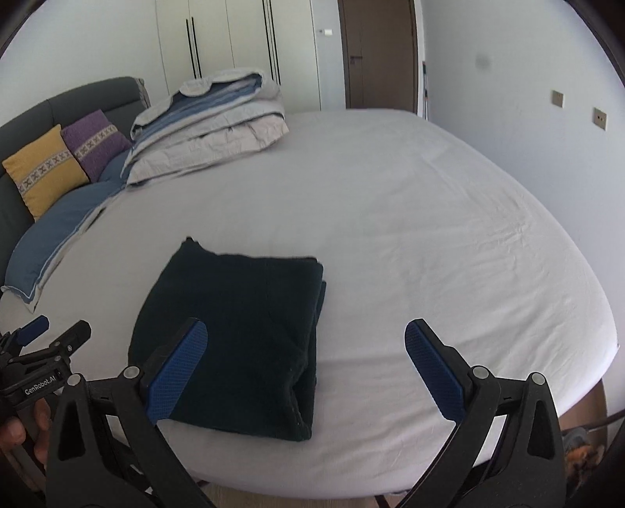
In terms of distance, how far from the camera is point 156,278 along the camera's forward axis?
1.272ft

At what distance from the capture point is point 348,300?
0.326 metres

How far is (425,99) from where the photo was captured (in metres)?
2.122

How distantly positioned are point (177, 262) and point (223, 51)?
2.278 m

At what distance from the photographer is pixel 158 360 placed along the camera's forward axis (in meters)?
0.070

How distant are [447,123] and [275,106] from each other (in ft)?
6.321

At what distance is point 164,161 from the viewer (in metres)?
0.742

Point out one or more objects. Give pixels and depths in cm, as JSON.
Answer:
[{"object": "dark garment", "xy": [234, 332], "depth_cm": 25.6}]

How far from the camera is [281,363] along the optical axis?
0.729ft

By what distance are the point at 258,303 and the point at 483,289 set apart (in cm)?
32.9

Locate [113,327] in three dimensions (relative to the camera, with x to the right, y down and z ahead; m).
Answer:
(-0.333, 0.129, 0.304)

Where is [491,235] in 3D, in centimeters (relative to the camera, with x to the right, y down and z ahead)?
(35.9, -3.4, 37.9)

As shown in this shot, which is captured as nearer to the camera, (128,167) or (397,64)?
(128,167)

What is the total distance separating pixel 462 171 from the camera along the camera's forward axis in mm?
580

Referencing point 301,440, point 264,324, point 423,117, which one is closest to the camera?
point 301,440

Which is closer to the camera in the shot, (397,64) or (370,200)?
(370,200)

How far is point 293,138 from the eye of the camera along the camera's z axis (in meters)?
0.902

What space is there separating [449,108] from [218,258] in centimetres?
240.2
